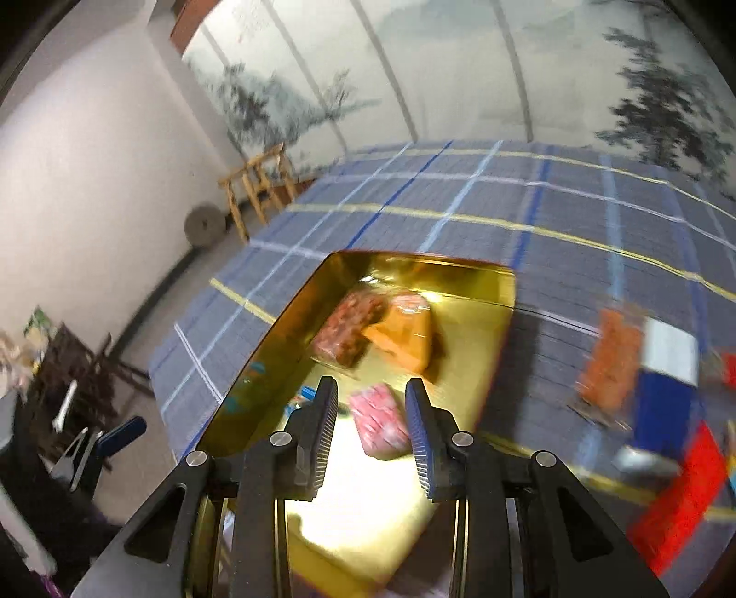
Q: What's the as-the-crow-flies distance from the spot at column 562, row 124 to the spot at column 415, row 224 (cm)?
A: 83.1cm
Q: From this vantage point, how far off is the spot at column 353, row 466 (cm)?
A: 17.7cm
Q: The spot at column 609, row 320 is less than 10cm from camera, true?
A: No
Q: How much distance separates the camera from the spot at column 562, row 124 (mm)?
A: 620mm
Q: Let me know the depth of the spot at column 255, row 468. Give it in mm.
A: 62mm
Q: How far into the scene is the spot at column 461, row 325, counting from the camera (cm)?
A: 21.7cm
